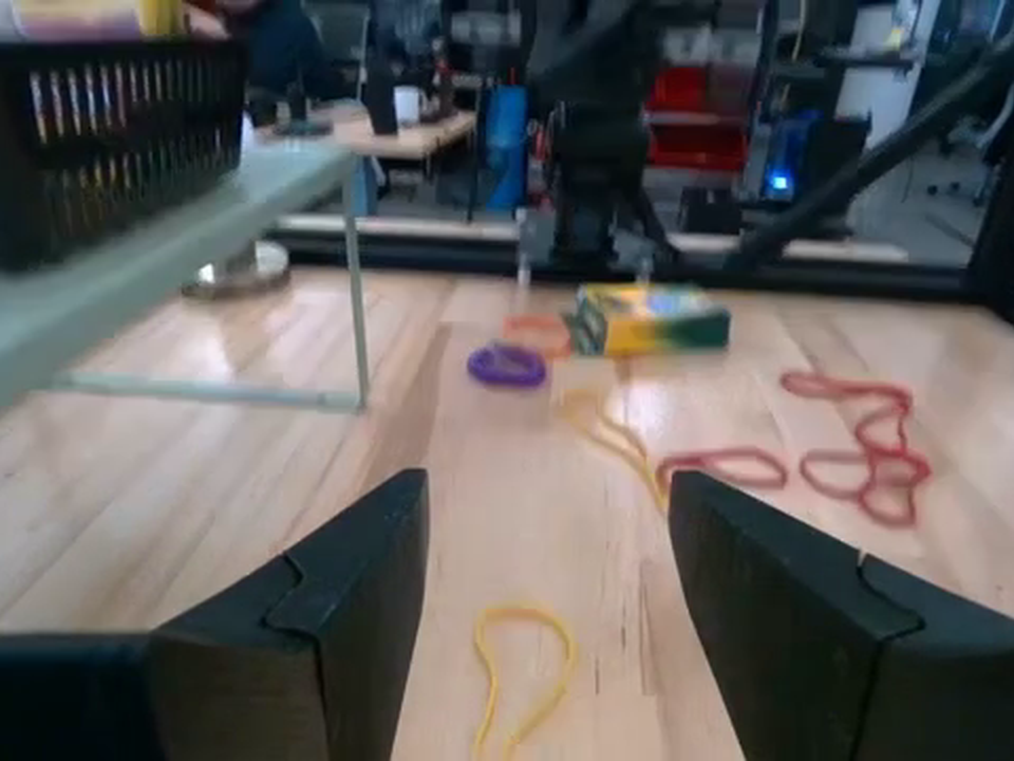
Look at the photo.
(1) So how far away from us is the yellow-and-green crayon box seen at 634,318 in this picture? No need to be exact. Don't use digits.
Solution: nineteen inches
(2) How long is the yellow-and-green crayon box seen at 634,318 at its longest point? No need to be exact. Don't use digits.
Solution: four inches
